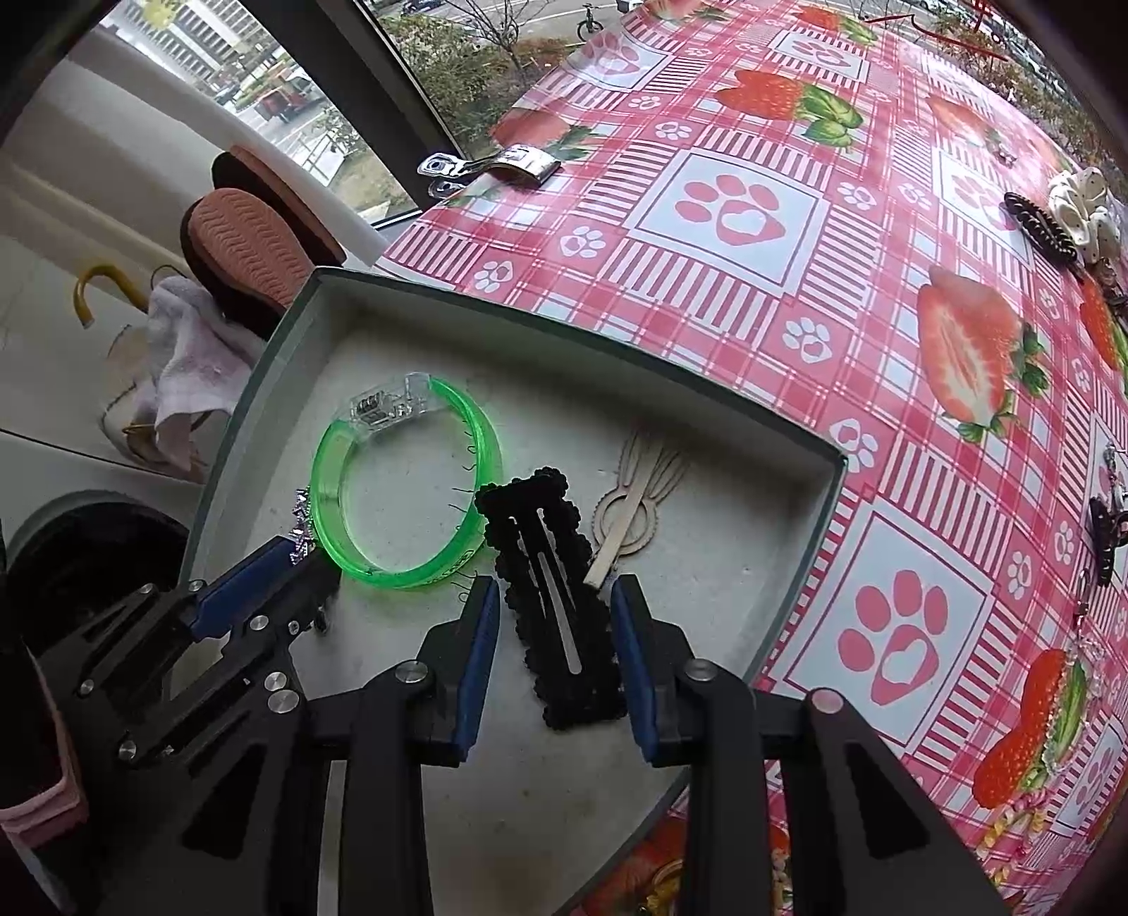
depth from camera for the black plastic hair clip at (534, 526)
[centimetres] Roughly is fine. Depth: 13 cm.
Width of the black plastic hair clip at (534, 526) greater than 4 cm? No.
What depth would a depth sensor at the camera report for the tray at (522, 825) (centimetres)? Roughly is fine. The camera is 12 cm from the tray at (522, 825).
